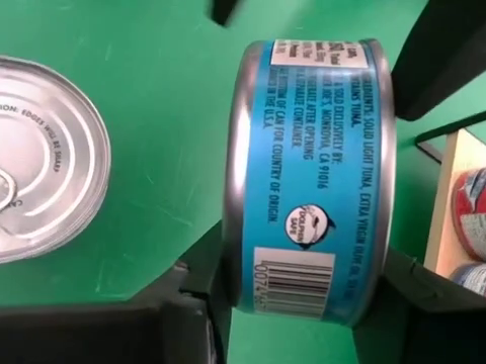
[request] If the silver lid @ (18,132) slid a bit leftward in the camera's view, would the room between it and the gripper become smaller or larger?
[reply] Larger
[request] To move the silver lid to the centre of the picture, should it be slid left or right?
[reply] Right
